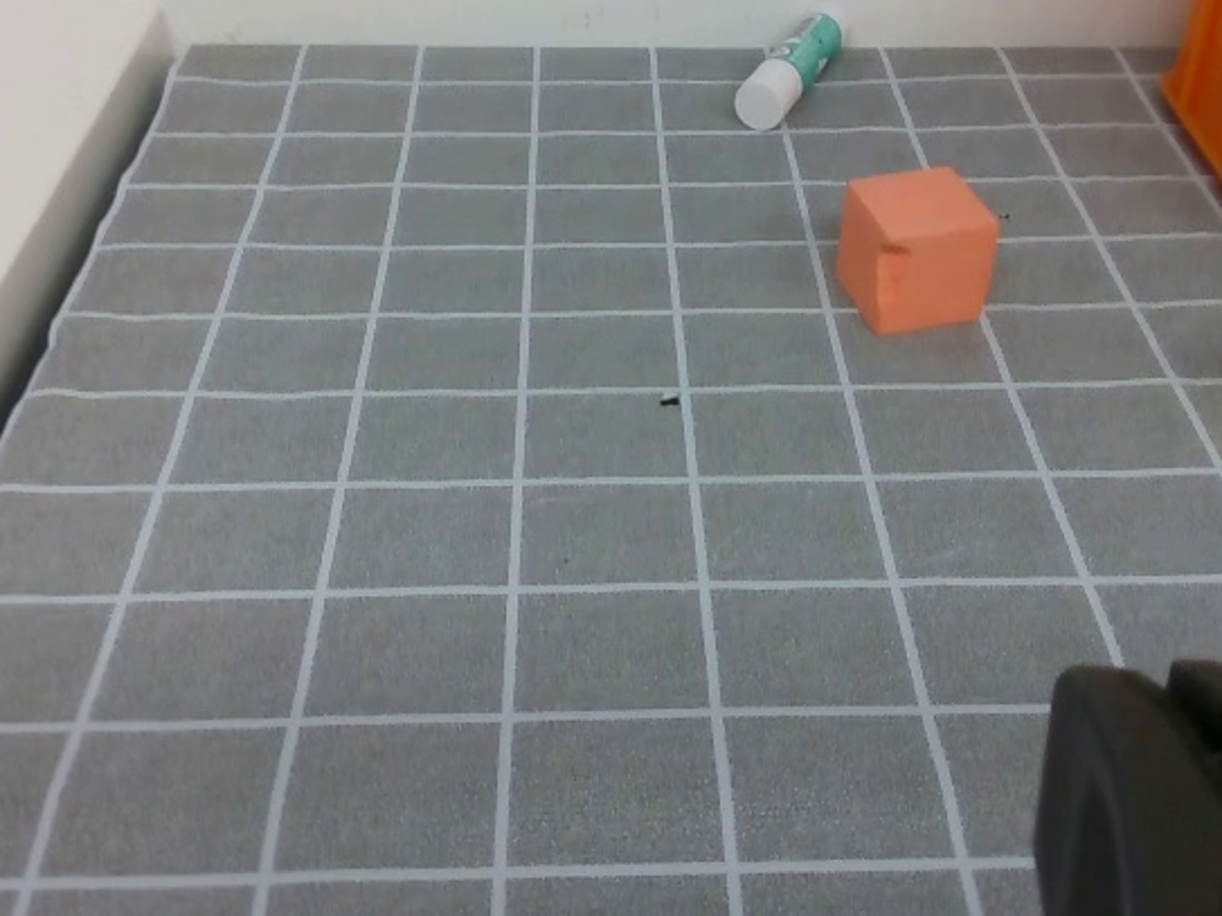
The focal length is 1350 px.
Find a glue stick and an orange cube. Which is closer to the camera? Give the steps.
Glue stick: pixel (788, 70), depth ≈ 52.9 cm
Orange cube: pixel (919, 246), depth ≈ 41.0 cm
Comparison: 41.0 < 52.9
Closer: orange cube
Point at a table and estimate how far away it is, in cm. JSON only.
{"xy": [471, 541], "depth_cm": 36.1}
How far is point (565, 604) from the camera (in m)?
0.344
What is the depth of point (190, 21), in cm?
57.9
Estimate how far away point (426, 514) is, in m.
0.368
